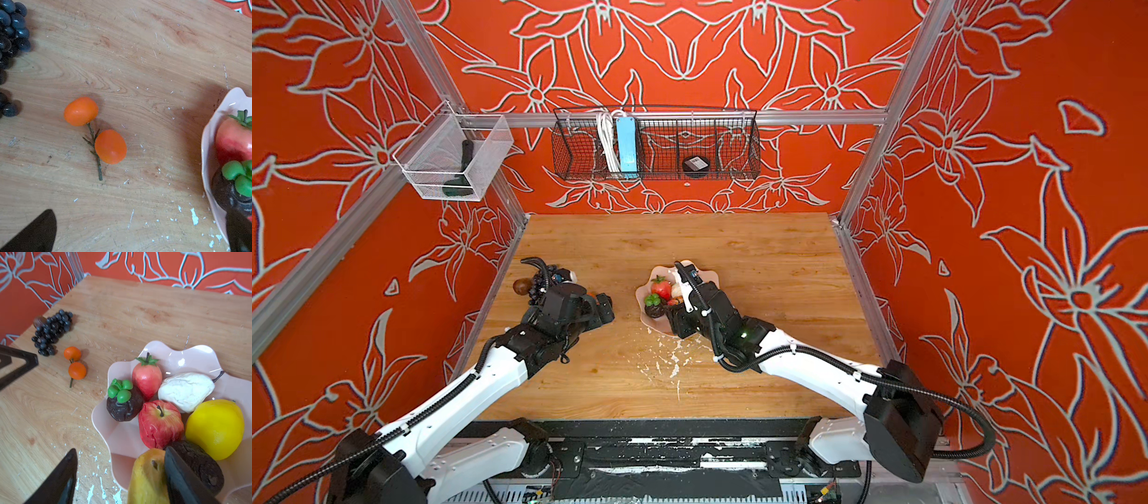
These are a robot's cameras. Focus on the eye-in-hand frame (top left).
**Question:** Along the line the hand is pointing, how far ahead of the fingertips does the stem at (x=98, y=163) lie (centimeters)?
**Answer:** 12.4 cm

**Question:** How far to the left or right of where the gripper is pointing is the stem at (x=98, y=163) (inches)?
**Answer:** Left by 2.1 in

